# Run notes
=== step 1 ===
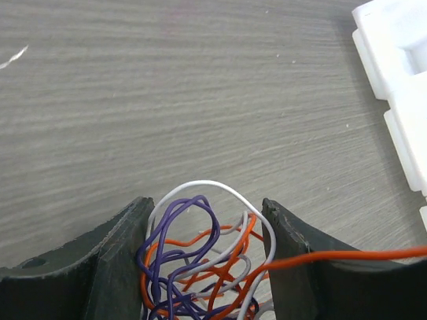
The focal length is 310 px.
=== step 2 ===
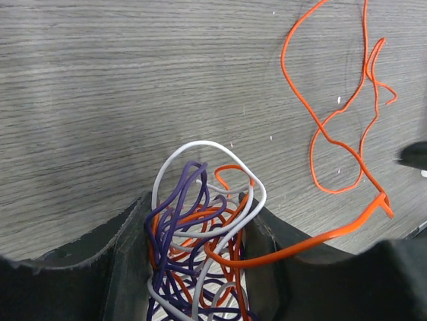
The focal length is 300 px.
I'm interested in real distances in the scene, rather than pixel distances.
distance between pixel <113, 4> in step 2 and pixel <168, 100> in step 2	5 cm.
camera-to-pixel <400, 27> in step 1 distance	42 cm.
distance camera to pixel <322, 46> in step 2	22 cm.
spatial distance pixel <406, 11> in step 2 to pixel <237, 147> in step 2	23 cm.
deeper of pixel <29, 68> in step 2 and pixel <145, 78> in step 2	Pixel <145, 78> in step 2.
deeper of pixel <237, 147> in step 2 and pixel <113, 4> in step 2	Pixel <237, 147> in step 2.
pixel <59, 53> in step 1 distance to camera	21 cm.
